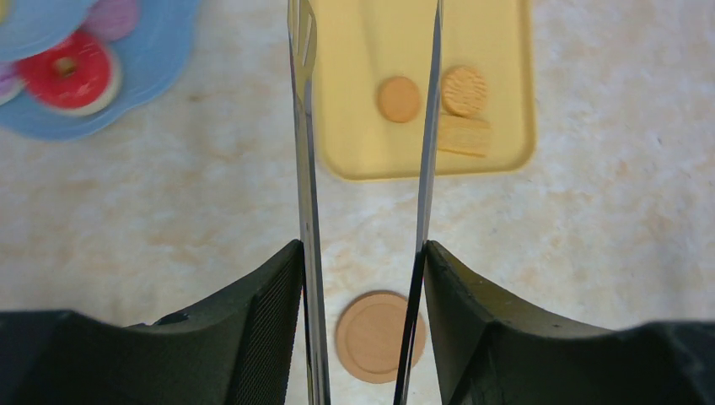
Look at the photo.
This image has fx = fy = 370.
Would a block dropped immediately to the image-left of the red doughnut seen at 70,75 crowd the space between the red doughnut seen at 70,75 and the round orange biscuit seen at 463,80?
(A) yes
(B) no
Answer:
B
If a flashlight at the round orange biscuit seen at 463,80 were aimed straight at the red doughnut seen at 70,75, which way across the photo would its beam point, right or left?
(A) left
(B) right
Answer:
A
